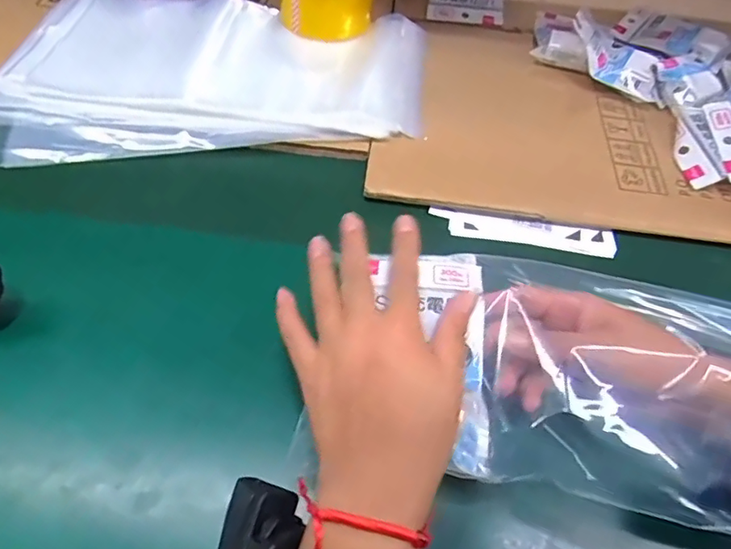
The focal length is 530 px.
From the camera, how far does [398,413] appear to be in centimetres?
27.4

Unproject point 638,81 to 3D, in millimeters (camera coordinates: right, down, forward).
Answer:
(297, -211, 576)

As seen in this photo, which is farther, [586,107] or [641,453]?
[586,107]

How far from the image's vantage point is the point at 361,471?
0.266m

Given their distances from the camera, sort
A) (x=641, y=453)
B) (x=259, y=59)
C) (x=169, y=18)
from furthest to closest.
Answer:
(x=169, y=18) → (x=259, y=59) → (x=641, y=453)

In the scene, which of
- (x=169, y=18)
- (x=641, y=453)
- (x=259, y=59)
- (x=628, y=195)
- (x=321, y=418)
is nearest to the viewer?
(x=321, y=418)

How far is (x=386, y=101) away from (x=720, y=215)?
0.331m

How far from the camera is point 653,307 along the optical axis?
361mm

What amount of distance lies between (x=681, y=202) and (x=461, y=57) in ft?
0.990

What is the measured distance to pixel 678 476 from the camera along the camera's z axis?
1.079 feet

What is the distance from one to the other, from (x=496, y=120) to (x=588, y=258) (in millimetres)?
192

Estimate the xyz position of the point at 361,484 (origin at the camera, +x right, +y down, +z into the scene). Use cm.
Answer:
(-0.2, 10.1, 26.4)

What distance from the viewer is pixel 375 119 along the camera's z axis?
1.718ft

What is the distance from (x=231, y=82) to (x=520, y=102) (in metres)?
0.319

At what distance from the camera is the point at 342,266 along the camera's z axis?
335 mm

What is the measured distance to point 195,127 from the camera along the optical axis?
1.727 ft

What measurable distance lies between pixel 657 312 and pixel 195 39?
1.745 feet

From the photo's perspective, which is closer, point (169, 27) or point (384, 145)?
point (384, 145)

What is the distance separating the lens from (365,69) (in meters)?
0.546

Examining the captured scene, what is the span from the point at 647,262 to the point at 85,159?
1.740 feet

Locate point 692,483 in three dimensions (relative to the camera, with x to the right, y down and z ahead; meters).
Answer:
(0.194, 0.123, 0.326)

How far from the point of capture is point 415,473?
26.6 centimetres
